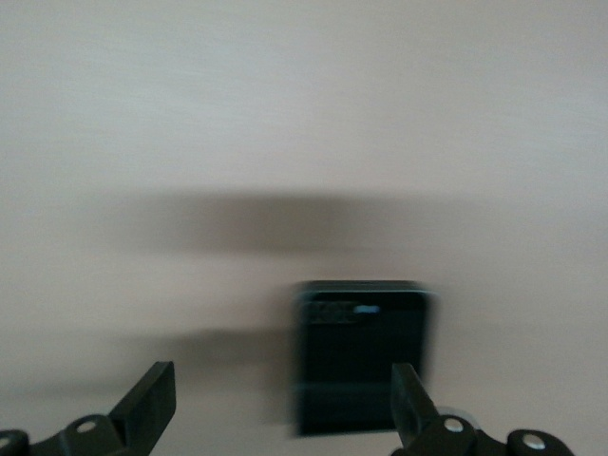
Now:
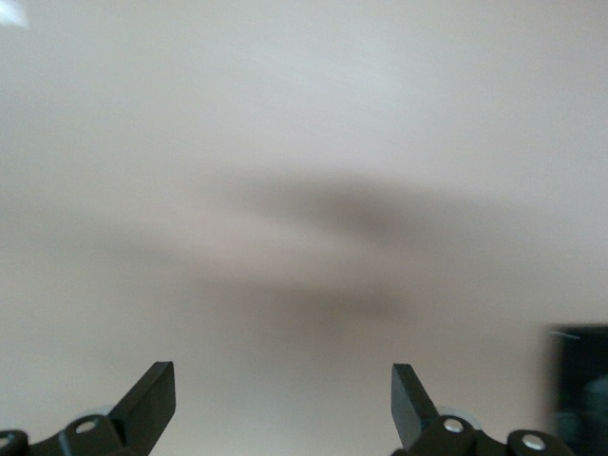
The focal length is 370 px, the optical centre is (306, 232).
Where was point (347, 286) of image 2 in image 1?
[124, 324]
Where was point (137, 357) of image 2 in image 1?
out of view
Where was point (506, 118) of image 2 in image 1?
[286, 29]
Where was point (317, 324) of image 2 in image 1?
[96, 393]
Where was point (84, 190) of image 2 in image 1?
out of view
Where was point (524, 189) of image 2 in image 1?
[338, 129]
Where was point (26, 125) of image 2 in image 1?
out of view
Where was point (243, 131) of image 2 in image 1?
out of view
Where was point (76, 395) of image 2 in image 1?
out of view
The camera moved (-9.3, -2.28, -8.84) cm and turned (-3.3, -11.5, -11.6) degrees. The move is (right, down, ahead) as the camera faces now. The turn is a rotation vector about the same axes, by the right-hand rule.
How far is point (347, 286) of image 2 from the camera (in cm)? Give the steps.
Match in image 1: (124, 324)
Lens distortion: small
Without the rotation = (124, 324) rotated by (3.3, 11.5, 11.6) degrees = (199, 268)
Disparity in x = 199 − 347 = -148 px
Pixels from centre = 199 − 306 = -107 px
Depth = (focal length × move right − pixels from centre × move ahead) ÷ disparity = (370 × (-9.3) − (-107) × (-8.84)) ÷ (-148) = (-3441 − 945.88) ÷ (-148) = -4386.88 ÷ (-148) = 29.6 cm
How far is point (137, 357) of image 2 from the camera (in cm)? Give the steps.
Match in image 1: out of view, so can't triangulate
Depth ≈ 33.3 cm
